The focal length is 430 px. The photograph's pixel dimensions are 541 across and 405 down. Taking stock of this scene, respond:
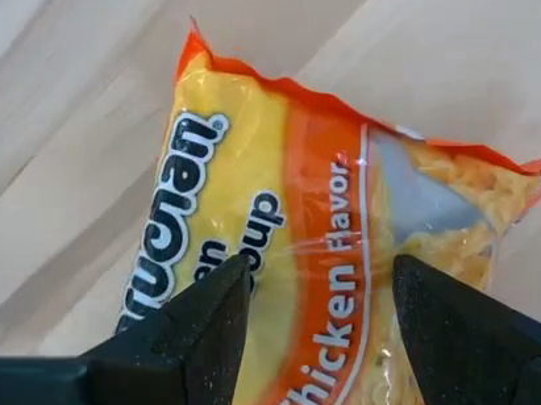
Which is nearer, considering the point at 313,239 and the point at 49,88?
the point at 313,239

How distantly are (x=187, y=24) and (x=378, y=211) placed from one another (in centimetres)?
9.2

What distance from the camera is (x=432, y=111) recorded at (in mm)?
141

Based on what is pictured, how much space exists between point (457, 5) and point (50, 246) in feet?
0.546

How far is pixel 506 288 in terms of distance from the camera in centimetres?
14.8

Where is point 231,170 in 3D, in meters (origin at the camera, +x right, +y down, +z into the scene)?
(-0.010, -0.008, 0.108)

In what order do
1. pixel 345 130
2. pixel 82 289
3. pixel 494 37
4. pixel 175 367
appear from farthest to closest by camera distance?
pixel 82 289
pixel 494 37
pixel 345 130
pixel 175 367

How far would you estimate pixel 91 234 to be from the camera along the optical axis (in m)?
0.159

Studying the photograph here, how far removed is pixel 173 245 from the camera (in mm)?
109

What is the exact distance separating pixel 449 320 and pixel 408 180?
0.040m

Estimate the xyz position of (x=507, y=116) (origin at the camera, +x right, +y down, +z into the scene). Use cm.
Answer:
(7.9, -2.9, 13.9)

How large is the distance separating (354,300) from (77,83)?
0.120 meters

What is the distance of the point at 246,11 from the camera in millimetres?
142

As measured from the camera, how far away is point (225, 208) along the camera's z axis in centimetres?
10.8

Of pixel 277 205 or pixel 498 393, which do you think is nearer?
pixel 498 393

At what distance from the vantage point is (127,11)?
0.146 metres

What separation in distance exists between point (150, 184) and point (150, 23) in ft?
0.184

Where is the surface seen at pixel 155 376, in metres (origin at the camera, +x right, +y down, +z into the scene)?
(-0.013, 0.020, 0.050)

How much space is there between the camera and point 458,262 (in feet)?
0.349

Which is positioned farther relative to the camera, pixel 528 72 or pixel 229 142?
pixel 528 72

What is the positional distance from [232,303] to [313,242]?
31mm

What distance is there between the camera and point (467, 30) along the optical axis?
136 mm

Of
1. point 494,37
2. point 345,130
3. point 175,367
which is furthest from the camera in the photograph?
point 494,37
